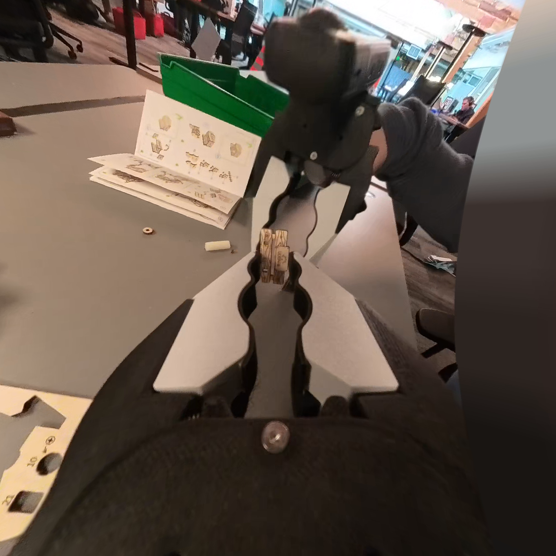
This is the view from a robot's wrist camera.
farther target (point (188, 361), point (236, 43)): point (236, 43)
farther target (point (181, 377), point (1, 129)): point (1, 129)
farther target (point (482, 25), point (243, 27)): point (482, 25)
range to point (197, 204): 295 mm
